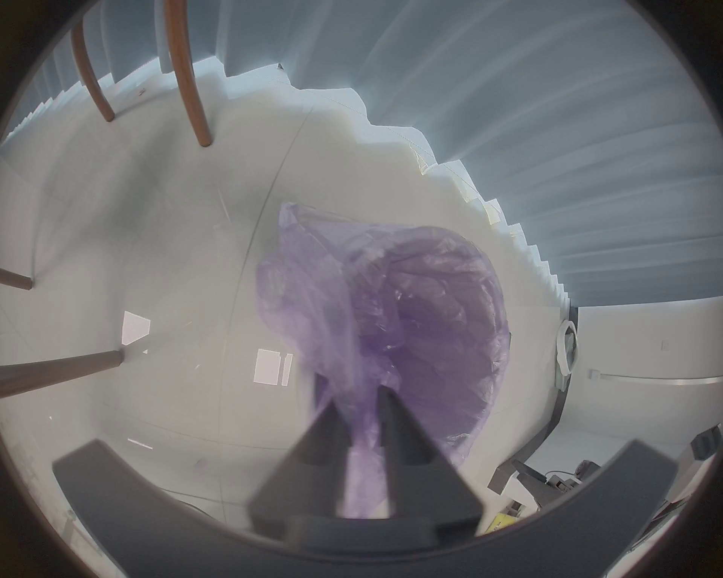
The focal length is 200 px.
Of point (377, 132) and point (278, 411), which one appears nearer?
point (278, 411)

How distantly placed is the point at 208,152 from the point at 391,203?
1.358 feet

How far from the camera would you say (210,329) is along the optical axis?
0.880 ft

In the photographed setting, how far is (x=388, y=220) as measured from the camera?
444mm

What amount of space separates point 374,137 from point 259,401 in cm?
66.4

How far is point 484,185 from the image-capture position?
50.9 cm

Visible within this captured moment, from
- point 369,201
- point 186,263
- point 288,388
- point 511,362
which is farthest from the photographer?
point 511,362

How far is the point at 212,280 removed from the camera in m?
0.274

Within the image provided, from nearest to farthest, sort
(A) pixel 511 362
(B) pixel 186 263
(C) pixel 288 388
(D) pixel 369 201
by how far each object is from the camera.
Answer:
(B) pixel 186 263
(C) pixel 288 388
(D) pixel 369 201
(A) pixel 511 362

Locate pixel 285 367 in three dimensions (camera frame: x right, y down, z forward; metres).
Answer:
(-0.136, 0.138, 0.321)

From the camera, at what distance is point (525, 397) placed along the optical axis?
0.743 meters

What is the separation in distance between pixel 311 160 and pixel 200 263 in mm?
297

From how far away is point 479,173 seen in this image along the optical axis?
49.0 centimetres

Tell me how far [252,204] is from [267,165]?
0.304 feet

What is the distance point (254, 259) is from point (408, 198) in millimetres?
402

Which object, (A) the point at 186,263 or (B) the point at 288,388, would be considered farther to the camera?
(B) the point at 288,388

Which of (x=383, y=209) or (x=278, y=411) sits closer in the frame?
(x=278, y=411)

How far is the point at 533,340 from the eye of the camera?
2.596 ft

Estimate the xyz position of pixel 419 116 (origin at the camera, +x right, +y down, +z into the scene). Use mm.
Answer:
(147, -444, 383)

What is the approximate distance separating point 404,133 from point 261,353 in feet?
2.159

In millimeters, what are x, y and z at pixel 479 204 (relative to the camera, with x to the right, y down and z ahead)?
(442, -323, 630)

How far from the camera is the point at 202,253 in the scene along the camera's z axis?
26.6 cm

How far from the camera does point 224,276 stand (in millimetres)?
283
